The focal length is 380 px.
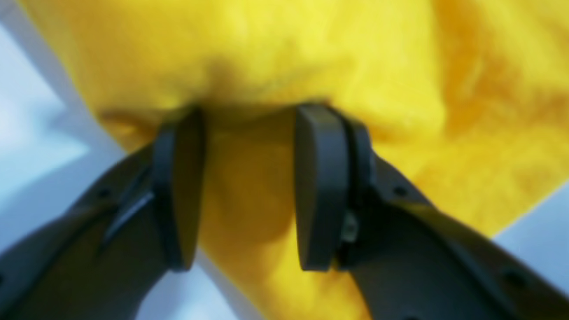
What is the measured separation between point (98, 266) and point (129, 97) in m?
0.051

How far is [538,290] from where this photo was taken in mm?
59

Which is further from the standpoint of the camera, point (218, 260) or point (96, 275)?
point (218, 260)

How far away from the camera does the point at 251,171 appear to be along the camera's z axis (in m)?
0.118

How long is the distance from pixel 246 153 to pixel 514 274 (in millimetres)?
76

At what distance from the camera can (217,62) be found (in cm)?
10.5

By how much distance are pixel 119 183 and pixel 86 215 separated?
0.045 ft

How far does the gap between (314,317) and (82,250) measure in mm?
80

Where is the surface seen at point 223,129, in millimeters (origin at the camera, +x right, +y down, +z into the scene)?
(-19, -10, 118)

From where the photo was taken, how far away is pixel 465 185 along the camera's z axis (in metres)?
0.147

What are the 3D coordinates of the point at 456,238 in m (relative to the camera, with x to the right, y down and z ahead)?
(0.030, 0.014, 0.070)

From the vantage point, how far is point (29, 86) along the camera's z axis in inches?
4.19

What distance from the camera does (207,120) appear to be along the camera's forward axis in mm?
115

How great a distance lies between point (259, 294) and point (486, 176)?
96mm

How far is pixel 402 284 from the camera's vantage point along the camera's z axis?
0.080 m

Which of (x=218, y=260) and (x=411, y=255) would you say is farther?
(x=218, y=260)

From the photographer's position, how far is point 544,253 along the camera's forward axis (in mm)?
213

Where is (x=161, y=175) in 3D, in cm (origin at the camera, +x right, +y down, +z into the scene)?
(-2.8, 0.3, 8.4)

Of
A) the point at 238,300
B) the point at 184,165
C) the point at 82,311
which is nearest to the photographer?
the point at 82,311

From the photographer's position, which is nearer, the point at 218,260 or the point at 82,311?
the point at 82,311

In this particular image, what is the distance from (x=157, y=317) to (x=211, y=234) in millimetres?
35

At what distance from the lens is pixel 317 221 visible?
8.8cm

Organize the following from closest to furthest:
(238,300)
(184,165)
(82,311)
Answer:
(82,311) → (184,165) → (238,300)
